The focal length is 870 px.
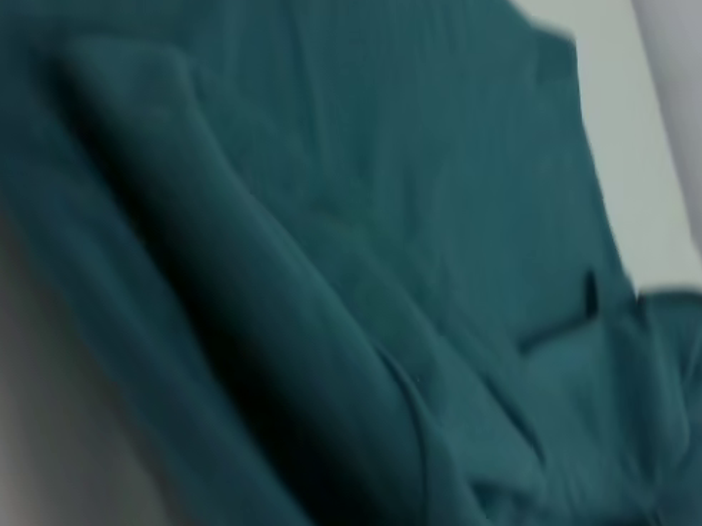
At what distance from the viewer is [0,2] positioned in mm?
229

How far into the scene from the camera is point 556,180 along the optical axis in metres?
0.564

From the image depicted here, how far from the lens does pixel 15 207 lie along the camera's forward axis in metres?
0.211

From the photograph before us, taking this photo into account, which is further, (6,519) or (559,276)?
(559,276)

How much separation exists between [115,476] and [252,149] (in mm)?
130

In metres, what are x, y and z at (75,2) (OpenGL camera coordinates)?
(-0.079, 0.075, -0.252)

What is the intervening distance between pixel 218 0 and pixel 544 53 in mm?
356

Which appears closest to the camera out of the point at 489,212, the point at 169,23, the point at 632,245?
the point at 169,23

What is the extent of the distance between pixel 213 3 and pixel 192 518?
178mm

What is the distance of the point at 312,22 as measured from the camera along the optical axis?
36.5 cm

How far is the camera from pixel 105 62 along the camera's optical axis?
0.243 m

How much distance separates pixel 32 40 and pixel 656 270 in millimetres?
581

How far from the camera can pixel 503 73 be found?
21.22 inches

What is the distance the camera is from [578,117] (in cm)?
63.5

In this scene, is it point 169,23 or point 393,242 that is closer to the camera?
point 169,23

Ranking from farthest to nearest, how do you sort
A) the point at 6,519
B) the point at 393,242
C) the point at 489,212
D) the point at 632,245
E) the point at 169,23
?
1. the point at 632,245
2. the point at 489,212
3. the point at 393,242
4. the point at 169,23
5. the point at 6,519

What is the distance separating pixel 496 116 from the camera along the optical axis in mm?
511

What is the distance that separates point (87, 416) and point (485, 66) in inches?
14.51

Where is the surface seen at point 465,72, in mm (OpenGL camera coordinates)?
(63, 106, -487)

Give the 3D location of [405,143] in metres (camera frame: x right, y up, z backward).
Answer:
(0.025, 0.055, -0.402)

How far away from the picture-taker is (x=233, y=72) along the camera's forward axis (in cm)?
30.8

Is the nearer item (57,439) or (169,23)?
(57,439)

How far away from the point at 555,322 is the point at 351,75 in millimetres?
196
